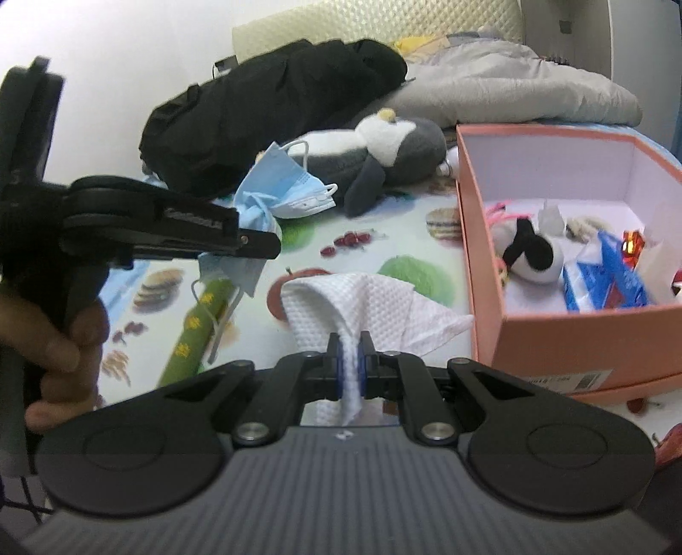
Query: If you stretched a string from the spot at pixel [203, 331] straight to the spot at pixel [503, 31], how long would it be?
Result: 2.09 m
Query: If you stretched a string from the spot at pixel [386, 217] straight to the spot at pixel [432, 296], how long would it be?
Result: 0.17 m
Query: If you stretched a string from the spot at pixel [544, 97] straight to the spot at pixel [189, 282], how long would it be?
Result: 0.85 m
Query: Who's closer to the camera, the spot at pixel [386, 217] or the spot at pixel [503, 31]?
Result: the spot at pixel [386, 217]
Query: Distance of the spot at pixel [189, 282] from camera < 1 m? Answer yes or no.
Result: yes
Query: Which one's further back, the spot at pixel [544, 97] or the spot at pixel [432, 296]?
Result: the spot at pixel [544, 97]
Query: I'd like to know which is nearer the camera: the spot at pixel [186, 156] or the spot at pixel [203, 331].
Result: the spot at pixel [203, 331]
